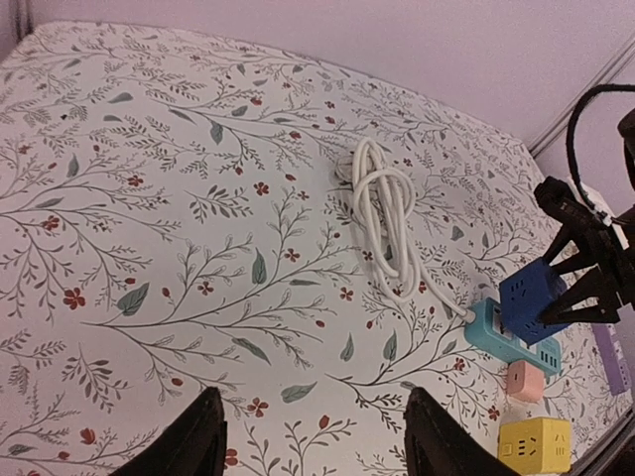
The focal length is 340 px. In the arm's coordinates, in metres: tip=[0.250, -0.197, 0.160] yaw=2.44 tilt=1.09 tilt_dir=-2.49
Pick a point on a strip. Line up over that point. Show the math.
Strip: pixel (488, 328)
Spot straight below the gripper: (230, 422)
Error right in the image ≈ 0.250 m
Error up in the image ≈ 0.090 m
Image right, in the arm's axes = (cos(yaw), sin(yaw)) = (cos(2.44), sin(2.44)) = (-0.764, 0.645)
Image up, in the arm's axes = (-sin(yaw), cos(yaw)) = (-0.645, -0.764)
Move = error right × image right + error up × image up = 0.250 × (-0.764, 0.645) + 0.090 × (-0.645, -0.764) = (-0.249, 0.092) m
Target = tip + move = (0.250, -0.197) + (-0.249, 0.092) = (0.001, -0.105) m
Length of the move = √((-0.249)² + 0.092²) = 0.265 m
Lined up before moving (within 0.02 m)? 0.265 ≥ 0.02, so no
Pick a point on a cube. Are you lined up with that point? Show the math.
Cube: pixel (531, 300)
Spot straight below the gripper: (230, 422)
Error right in the image ≈ 0.250 m
Error up in the image ≈ 0.096 m
Image right, in the arm's axes = (cos(yaw), sin(yaw)) = (cos(2.44), sin(2.44)) = (-0.764, 0.645)
Image up, in the arm's axes = (-sin(yaw), cos(yaw)) = (-0.645, -0.764)
Move = error right × image right + error up × image up = 0.250 × (-0.764, 0.645) + 0.096 × (-0.645, -0.764) = (-0.253, 0.088) m
Target = tip + move = (0.250, -0.197) + (-0.253, 0.088) = (-0.003, -0.109) m
Length of the move = √((-0.253)² + 0.088²) = 0.268 m
Lined up (within 0.02 m)? 0.268 ≥ 0.02, so no
